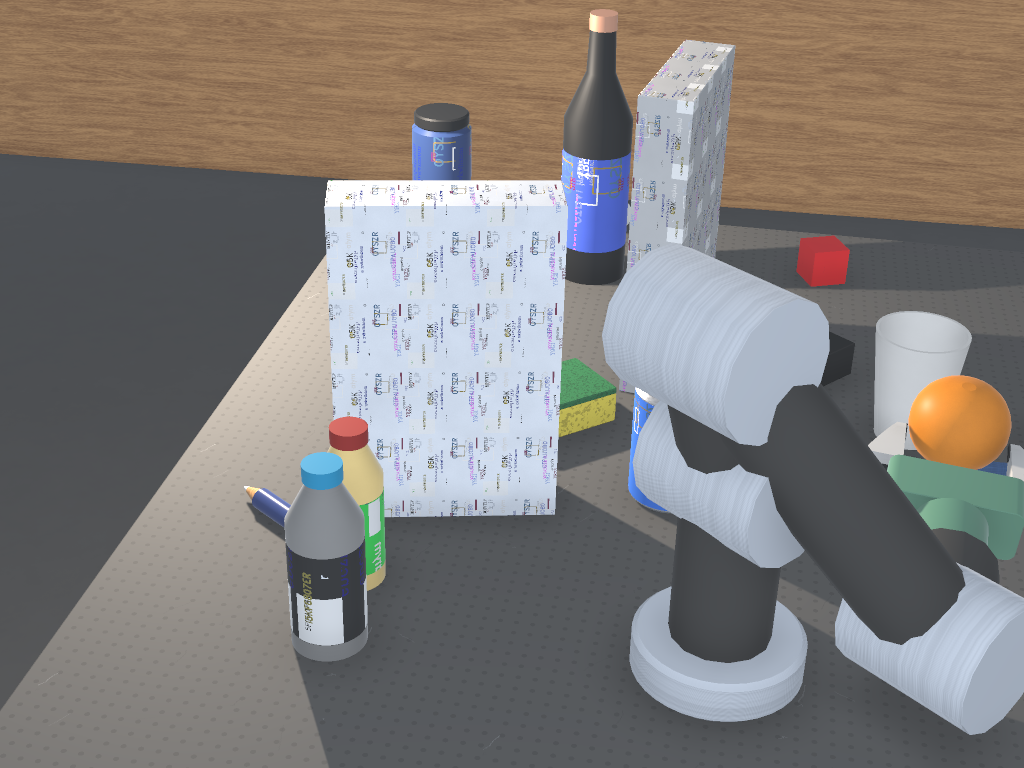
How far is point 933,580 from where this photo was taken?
3.279 feet

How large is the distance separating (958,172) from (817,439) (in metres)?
3.117

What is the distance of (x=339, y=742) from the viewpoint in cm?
104.6

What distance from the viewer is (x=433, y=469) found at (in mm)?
1267

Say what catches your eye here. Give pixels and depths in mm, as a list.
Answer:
- bottle (597, 162): 1634 mm

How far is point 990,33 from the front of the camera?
368.7 centimetres

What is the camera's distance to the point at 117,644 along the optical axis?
44.62 inches

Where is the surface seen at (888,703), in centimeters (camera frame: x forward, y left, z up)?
(109.4, -27.4, -23.3)

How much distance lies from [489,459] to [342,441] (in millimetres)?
169

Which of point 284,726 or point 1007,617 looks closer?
point 1007,617

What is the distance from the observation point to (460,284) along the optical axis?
3.888 feet

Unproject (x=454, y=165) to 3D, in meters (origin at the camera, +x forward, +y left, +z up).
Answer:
(1.782, 0.068, 0.259)

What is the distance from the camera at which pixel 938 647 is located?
99.9 cm

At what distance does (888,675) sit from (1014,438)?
471 millimetres

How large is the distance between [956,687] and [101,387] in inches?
93.85

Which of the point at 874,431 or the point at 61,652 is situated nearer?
the point at 61,652

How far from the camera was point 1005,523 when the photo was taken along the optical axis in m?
1.131

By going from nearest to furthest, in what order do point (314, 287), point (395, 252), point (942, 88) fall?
point (395, 252) → point (314, 287) → point (942, 88)
